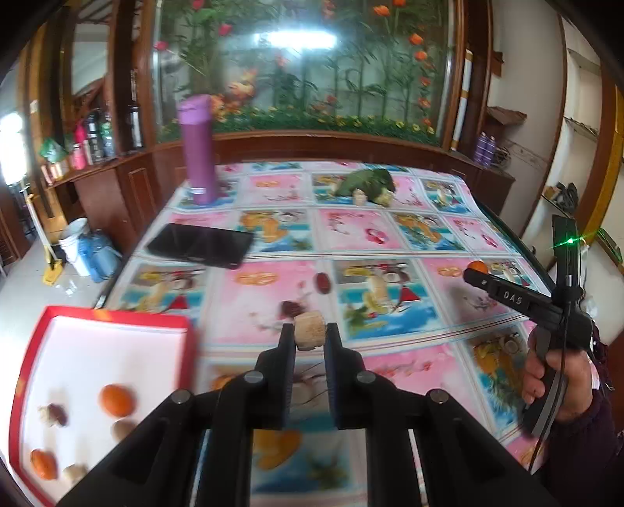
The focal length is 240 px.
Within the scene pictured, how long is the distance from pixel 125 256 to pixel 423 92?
5.299ft

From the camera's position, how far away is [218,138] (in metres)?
1.061

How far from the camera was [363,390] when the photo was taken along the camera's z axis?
0.068 m

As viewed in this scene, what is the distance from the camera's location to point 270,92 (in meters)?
1.023

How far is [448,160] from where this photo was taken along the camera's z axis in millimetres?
1210

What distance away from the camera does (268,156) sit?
46.01 inches

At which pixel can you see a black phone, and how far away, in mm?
[201, 245], 328 mm

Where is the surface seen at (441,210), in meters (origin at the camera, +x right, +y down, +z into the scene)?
(0.316, -0.140, 0.495)

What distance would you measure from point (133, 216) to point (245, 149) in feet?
2.658

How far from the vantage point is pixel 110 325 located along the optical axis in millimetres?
204

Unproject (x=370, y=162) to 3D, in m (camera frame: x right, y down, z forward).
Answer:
(0.350, -0.602, 1.230)

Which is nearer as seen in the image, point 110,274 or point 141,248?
point 141,248

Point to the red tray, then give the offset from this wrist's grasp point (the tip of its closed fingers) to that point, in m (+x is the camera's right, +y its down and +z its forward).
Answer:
[117,320], offset (-0.213, 0.023, 0.070)

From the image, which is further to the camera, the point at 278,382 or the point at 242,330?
the point at 242,330

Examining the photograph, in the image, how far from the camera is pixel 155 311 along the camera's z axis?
252mm

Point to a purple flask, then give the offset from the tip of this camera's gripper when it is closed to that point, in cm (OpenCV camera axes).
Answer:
(198, 149), offset (-20.6, -25.8, 24.4)

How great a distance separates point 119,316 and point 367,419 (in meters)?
0.263

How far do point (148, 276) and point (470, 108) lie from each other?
1.864m

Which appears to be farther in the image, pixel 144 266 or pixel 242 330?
pixel 144 266

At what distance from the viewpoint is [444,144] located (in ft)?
3.877
